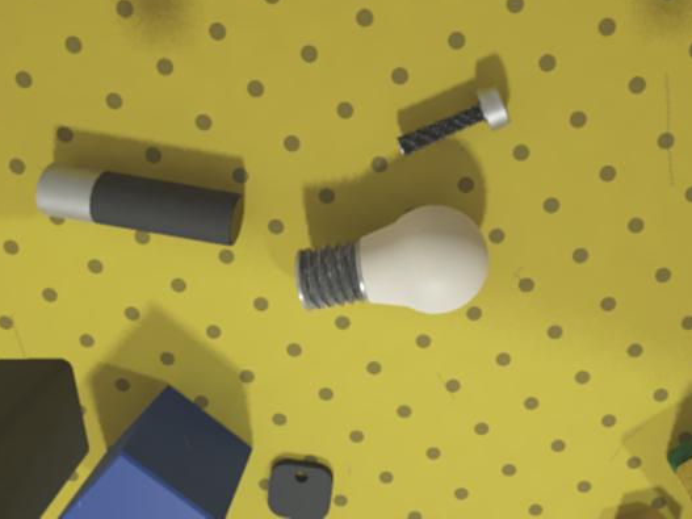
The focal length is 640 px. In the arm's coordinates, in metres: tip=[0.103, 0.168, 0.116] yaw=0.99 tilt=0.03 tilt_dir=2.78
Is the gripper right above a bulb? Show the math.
Bulb: at (399, 264)
Where the gripper would land: (404, 282)
Gap right in the image ~ -0.001 m
Gap up in the image ~ 0.005 m
Image right, in the arm's axes = (cos(yaw), sin(yaw)) = (cos(0.99), sin(0.99)) = (0.549, 0.836)
Image up, in the arm's axes = (-sin(yaw), cos(yaw)) = (-0.836, 0.549)
Move = gap right * image right + gap up * image up = -0.001 * (0.549, 0.836) + 0.005 * (-0.836, 0.549) = (-0.005, 0.002) m
Goal = tip + move = (0.103, 0.168) + (-0.005, 0.002) = (0.098, 0.170) m
Distance to move = sqrt((-0.005)**2 + 0.002**2) = 0.005 m
Lined up (within 0.02 m)? 0.005 < 0.02, so yes
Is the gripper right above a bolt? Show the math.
Bolt: at (462, 120)
Where the gripper would land: (404, 282)
Gap right in the image ~ 0.016 m
Gap up in the image ~ 0.036 m
Image right, in the arm's axes = (cos(yaw), sin(yaw)) = (cos(0.99), sin(0.99)) = (0.549, 0.836)
Image up, in the arm's axes = (-sin(yaw), cos(yaw)) = (-0.836, 0.549)
Move = gap right * image right + gap up * image up = 0.016 * (0.549, 0.836) + 0.036 * (-0.836, 0.549) = (-0.021, 0.033) m
Goal = tip + move = (0.103, 0.168) + (-0.021, 0.033) = (0.082, 0.201) m
Distance to move = sqrt((-0.021)**2 + 0.033**2) = 0.039 m
Lined up (within 0.02 m)? 0.039 >= 0.02, so no
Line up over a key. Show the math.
Key: at (300, 490)
Where the gripper would land: (404, 282)
Gap right in the image ~ -0.036 m
Gap up in the image ~ -0.077 m
Image right, in the arm's axes = (cos(yaw), sin(yaw)) = (cos(0.99), sin(0.99)) = (0.549, 0.836)
Image up, in the arm's axes = (-sin(yaw), cos(yaw)) = (-0.836, 0.549)
Move = gap right * image right + gap up * image up = -0.036 * (0.549, 0.836) + (-0.077) * (-0.836, 0.549) = (0.045, -0.072) m
Goal = tip + move = (0.103, 0.168) + (0.045, -0.072) = (0.148, 0.096) m
Distance to move = sqrt(0.045**2 + (-0.072)**2) = 0.085 m
Lined up already (within 0.02 m)? 0.085 >= 0.02, so no
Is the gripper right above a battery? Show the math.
Battery: at (141, 204)
Where the gripper would land: (404, 282)
Gap right in the image ~ -0.066 m
Gap up in the image ~ 0.019 m
Image right, in the arm's axes = (cos(yaw), sin(yaw)) = (cos(0.99), sin(0.99)) = (0.549, 0.836)
Image up, in the arm's axes = (-sin(yaw), cos(yaw)) = (-0.836, 0.549)
Move = gap right * image right + gap up * image up = -0.066 * (0.549, 0.836) + 0.019 * (-0.836, 0.549) = (-0.052, -0.045) m
Goal = tip + move = (0.103, 0.168) + (-0.052, -0.045) = (0.051, 0.123) m
Distance to move = sqrt((-0.052)**2 + (-0.045)**2) = 0.069 m
Lined up (within 0.02 m)? 0.069 >= 0.02, so no
